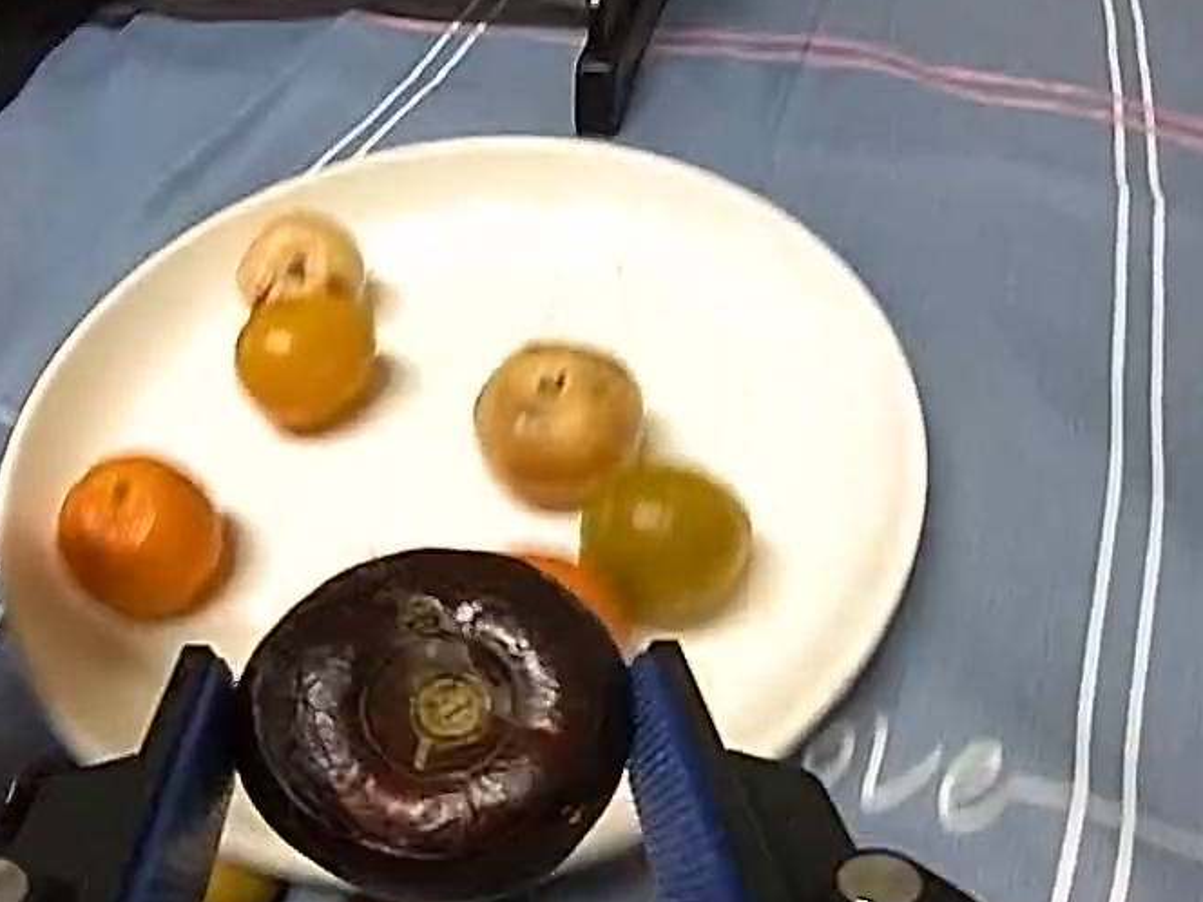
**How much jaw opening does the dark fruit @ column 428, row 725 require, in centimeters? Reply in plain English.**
From the image, the width of the dark fruit @ column 428, row 725 is estimated at 3.9 cm.

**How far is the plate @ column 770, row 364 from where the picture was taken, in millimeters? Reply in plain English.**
The plate @ column 770, row 364 sits 316 mm from the camera.

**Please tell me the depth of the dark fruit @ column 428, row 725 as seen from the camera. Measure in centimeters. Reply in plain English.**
The distance from the camera to the dark fruit @ column 428, row 725 is 11.1 cm.

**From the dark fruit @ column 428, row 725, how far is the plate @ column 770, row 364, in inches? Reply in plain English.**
Going straight from the dark fruit @ column 428, row 725 to the plate @ column 770, row 364 covers 9.1 in.

